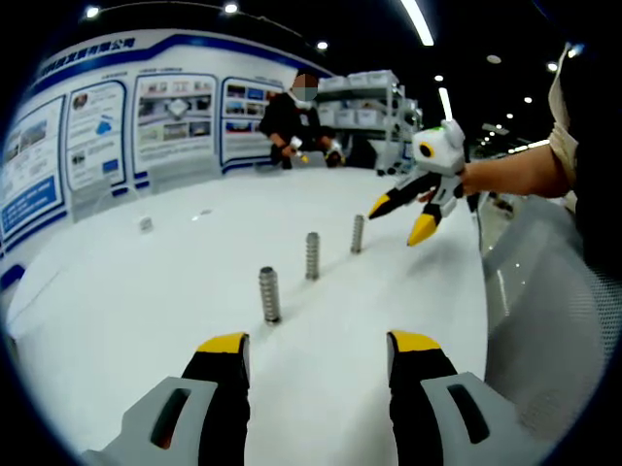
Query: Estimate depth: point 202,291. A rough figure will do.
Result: 0.21 m
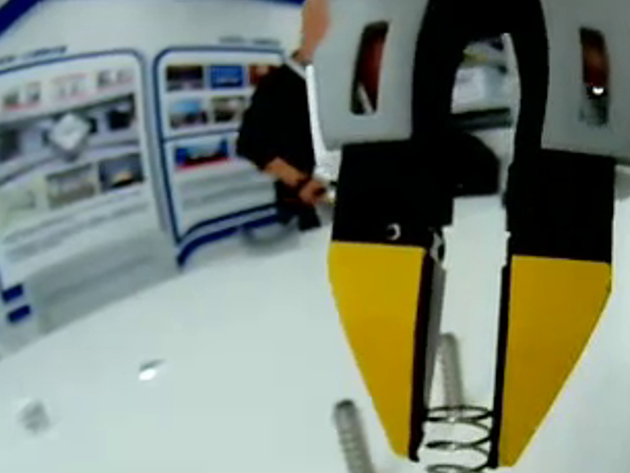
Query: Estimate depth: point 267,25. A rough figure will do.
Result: 2.71 m
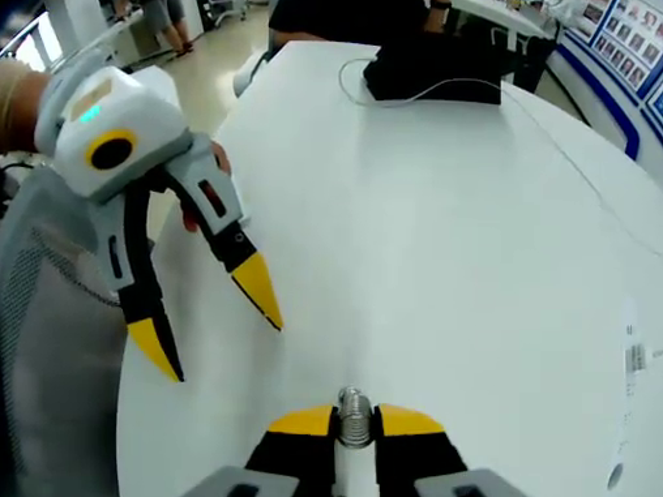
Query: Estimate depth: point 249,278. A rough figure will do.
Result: 0.16 m
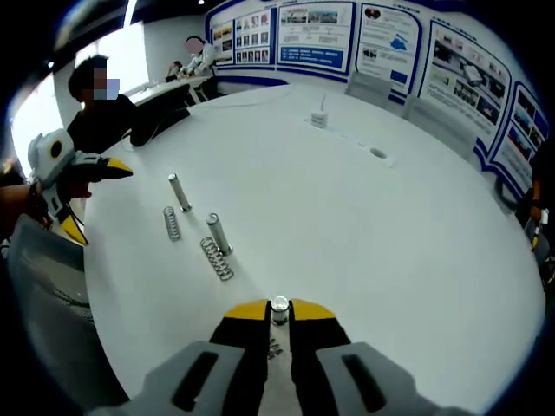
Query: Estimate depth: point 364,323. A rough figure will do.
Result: 0.15 m
